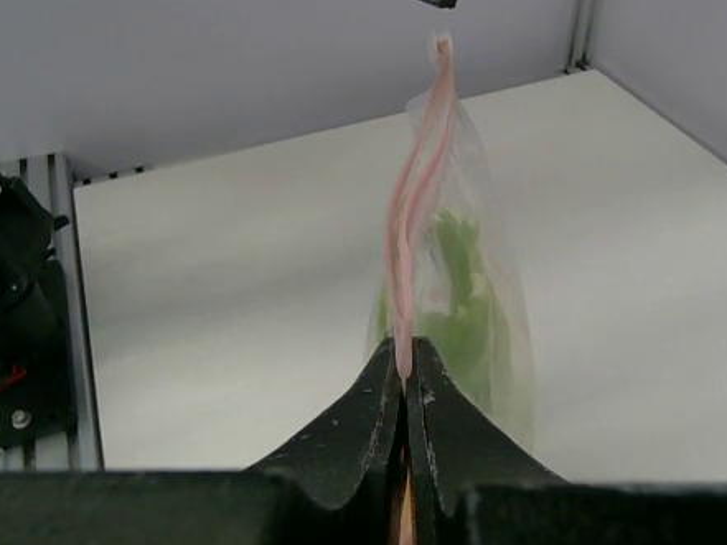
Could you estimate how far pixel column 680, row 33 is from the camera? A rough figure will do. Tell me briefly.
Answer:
Pixel column 680, row 33 lies at roughly 77 cm from the camera.
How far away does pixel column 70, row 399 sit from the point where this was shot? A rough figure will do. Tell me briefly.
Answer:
In this image, the depth of pixel column 70, row 399 is roughly 52 cm.
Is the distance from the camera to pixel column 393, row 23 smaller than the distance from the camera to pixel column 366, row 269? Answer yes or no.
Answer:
No.
